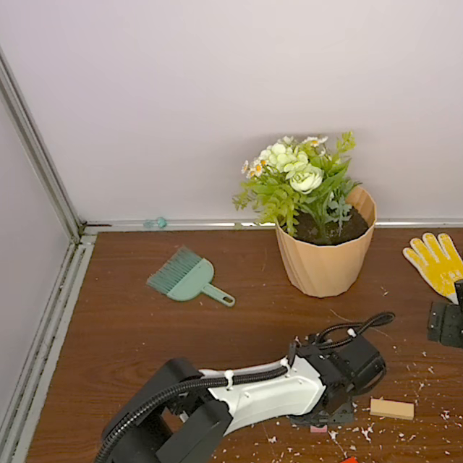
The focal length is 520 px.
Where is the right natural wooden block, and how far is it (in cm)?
(396, 409), 93.2 cm
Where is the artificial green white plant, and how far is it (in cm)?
(311, 193), 87.6 cm
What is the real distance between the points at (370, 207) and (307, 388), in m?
0.50
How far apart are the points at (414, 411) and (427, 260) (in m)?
0.37
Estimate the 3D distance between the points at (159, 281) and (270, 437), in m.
0.42
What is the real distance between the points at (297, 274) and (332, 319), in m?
0.12
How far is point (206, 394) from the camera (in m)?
0.53
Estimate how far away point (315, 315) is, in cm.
108.0
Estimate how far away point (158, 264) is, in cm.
115.6
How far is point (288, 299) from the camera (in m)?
1.10
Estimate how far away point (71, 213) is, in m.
1.23
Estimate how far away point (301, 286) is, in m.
1.08
